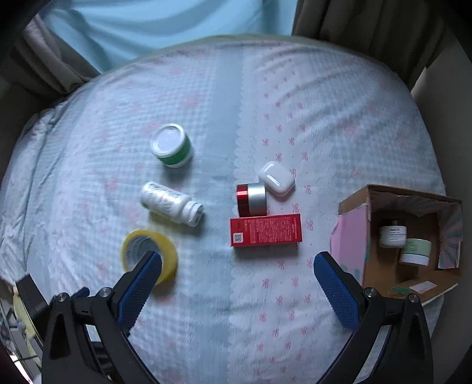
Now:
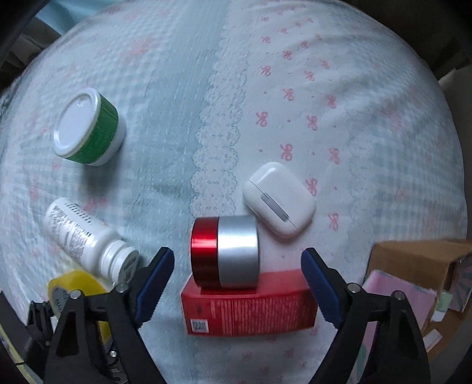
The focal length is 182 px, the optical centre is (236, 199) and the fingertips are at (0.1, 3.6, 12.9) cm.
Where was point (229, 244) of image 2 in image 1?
[253, 193]
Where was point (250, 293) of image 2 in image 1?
[263, 215]
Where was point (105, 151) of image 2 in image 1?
[184, 159]
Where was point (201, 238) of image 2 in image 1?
[240, 190]
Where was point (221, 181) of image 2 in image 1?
[248, 172]
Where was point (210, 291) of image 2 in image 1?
[244, 216]
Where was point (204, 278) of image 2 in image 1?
[241, 210]
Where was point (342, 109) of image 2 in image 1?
[309, 131]
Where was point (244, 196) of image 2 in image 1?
[259, 177]
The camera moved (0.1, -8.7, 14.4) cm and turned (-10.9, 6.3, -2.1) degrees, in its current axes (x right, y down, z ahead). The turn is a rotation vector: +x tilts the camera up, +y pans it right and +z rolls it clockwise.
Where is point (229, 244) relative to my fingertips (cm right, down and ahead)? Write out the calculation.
Match in image 1: (253, 193)
Lens distortion: small
With the camera's turn undone = (253, 193) rotated by (10.9, -6.3, 2.1) degrees = (234, 158)
Disparity in y = 158 - 244 = -86 px
Pixels from centre = 158 - 199 = -41 px
Depth = (focal length · move down - pixels from centre · move ahead) / disparity = (182 · (-8.7) - (-41) · 14.4) / (-86) = (-1583.4 - (-590.4)) / (-86) = -993 / (-86) = 11.5 cm
Right of the camera = (x - centre x) · depth / focal length = (229 - 236) · 11.5 / 182 = -0.4 cm
Down from the camera = (y - centre y) · depth / focal length = (244 - 199) · 11.5 / 182 = 2.8 cm
Offset = (right, down, depth) - fingertips = (-0.4, 2.8, 11.5) - (0.1, 3.6, 12.9) = (-0.5, -0.8, -1.4) cm
Would closing now pinch that exact spot? maybe
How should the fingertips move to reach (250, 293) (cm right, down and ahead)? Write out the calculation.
Match in image 1: (263, 215)
Lens distortion: noticeable, but triangulation still works here
With the camera's turn undone = (263, 215) rotated by (10.9, -6.3, 2.1) degrees = (243, 181)
Disparity in y = 181 - 293 = -112 px
Pixels from centre = 181 - 199 = -18 px
Depth = (focal length · move down - pixels from centre · move ahead) / disparity = (182 · (-8.7) - (-18) · 14.4) / (-112) = (-1583.4 - (-259.2)) / (-112) = -1324.2 / (-112) = 11.8 cm
Right of the camera ≈ 1.0 cm
Down from the camera ≈ 6.7 cm
Offset = (right, down, depth) - fingertips = (1.0, 6.7, 11.8) - (0.1, 3.6, 12.9) = (0.9, 3.1, -1.1) cm
Would closing now pinch that exact spot? no
